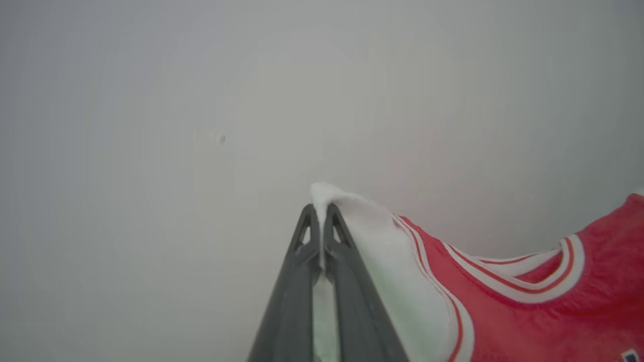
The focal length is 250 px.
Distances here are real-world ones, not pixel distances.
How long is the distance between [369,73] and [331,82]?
0.138ft

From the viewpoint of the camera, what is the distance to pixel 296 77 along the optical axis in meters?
0.254

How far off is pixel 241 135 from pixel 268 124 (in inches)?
1.24

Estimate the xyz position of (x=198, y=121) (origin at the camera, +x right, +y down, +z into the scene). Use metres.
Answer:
(-0.131, -0.055, 0.257)

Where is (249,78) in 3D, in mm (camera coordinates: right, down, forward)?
(-75, -98, 250)

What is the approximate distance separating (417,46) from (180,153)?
0.286 metres

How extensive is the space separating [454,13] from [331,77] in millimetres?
148

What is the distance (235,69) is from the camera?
0.819 feet

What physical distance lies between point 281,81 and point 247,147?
0.080 metres

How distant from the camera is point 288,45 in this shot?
0.814 feet

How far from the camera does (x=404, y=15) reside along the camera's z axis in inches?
9.83

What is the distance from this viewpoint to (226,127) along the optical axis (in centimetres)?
26.1

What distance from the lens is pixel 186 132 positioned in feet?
0.861

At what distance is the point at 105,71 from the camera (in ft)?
0.934

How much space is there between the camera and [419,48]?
0.261 m

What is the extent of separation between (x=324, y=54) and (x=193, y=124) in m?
0.156

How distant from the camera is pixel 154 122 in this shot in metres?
0.267

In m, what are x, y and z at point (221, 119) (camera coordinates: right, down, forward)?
(-0.106, -0.057, 0.258)
